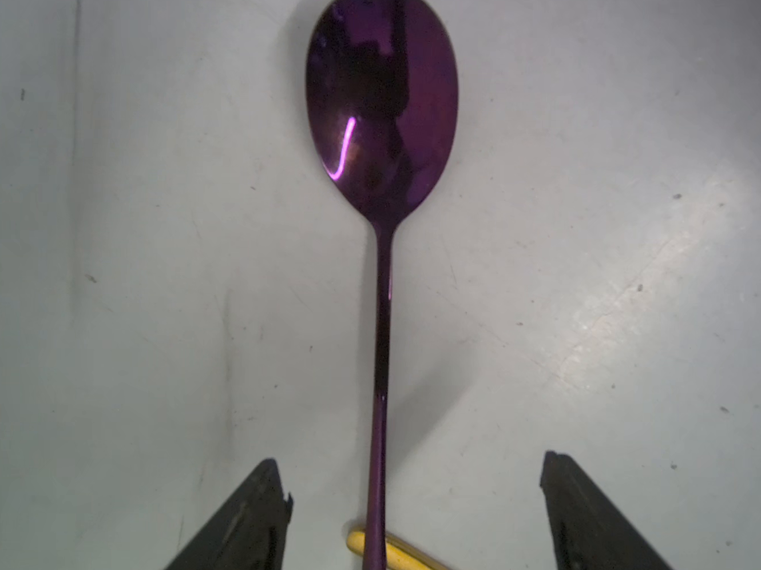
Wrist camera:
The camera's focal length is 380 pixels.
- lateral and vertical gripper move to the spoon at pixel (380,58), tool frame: left 6 millimetres, up 85 millimetres
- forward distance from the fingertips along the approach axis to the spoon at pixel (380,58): 45 millimetres
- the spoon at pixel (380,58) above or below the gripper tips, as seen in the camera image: above
